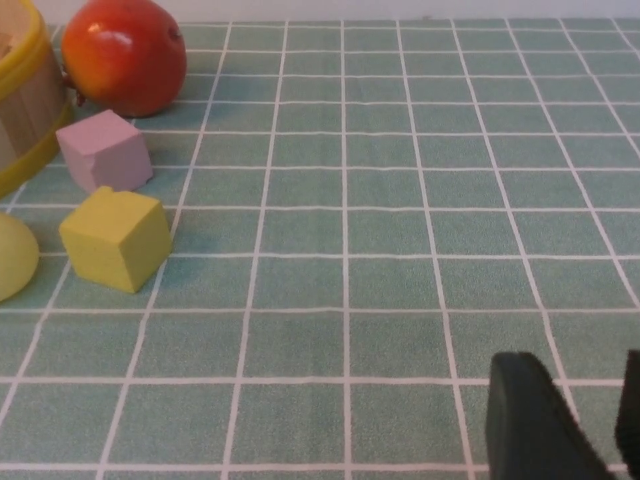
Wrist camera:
[INFO] depth of pixel (x=489, y=270): 31.7 centimeters.
[INFO] pixel (x=145, y=192) distance to camera: 37.4 centimeters.
[INFO] camera proximity pixel (x=373, y=275) vs pixel (x=608, y=60): Pixel (x=373, y=275).
[INFO] real distance pixel (x=186, y=262) to pixel (x=478, y=319): 15.6 centimeters.
[INFO] measured depth of pixel (x=478, y=319): 29.3 centimeters.
[INFO] viewer distance to pixel (x=290, y=225): 34.8 centimeters.
[INFO] pixel (x=186, y=262) depth from viewpoint: 32.8 centimeters.
[INFO] line length pixel (x=290, y=225) to pixel (x=608, y=60): 31.5 centimeters.
